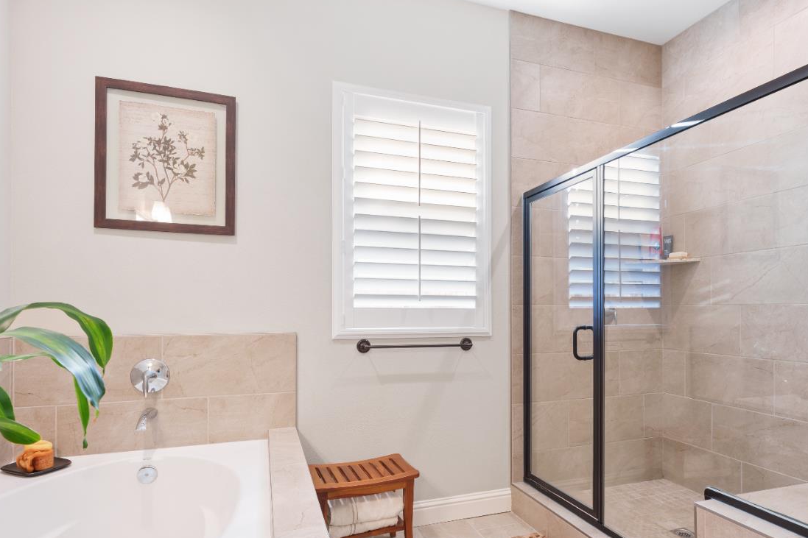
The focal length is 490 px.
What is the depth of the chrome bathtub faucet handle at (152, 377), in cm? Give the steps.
Opposite edges: (130, 377), (169, 377)
True span ≈ 18.4 cm
Apparent span = 169 − 130 = 39 px
Distance from the camera = focal length × true span / apparent span = 490 × 18.4 / 39 = 231.2 cm
